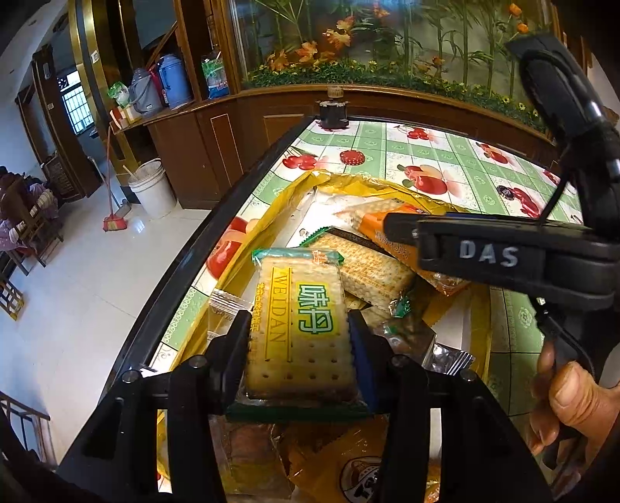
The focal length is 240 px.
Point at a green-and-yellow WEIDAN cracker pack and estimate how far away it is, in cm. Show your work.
Pixel: (300, 321)
Edge pixels: (250, 331), (347, 320)
Span in pixels = sqrt((347 - 250)^2 + (331 - 320)^2) = 98 px
Actual span: about 4.6 cm
Distance from the camera = focal length * actual span / span in pixels = 240 * 4.6 / 98 = 11.3 cm
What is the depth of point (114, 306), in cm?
111.3
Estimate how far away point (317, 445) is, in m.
0.097
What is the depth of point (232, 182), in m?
1.429
